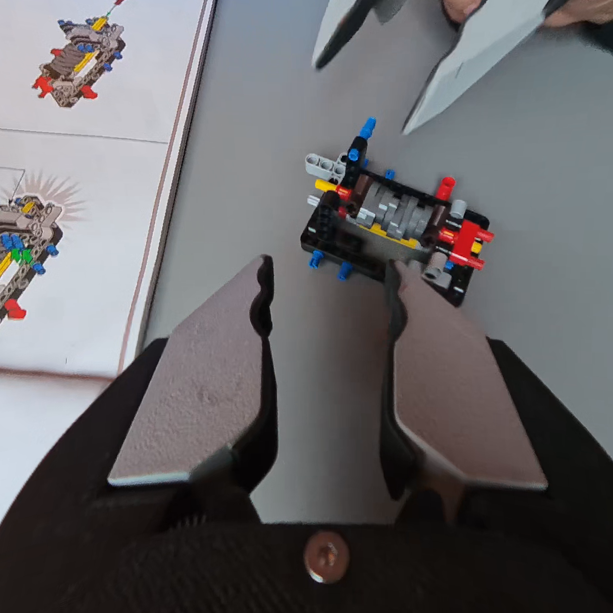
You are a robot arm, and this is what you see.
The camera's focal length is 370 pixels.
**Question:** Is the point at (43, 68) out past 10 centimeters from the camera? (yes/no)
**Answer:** Yes.

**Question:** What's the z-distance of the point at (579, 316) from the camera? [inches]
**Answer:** 7 inches.

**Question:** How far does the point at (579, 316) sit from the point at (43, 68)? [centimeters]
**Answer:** 33 centimeters.

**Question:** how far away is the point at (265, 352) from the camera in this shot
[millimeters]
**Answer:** 91 millimeters.

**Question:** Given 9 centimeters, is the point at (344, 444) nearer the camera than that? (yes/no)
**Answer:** No.

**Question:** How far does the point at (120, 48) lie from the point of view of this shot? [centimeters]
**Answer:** 23 centimeters.

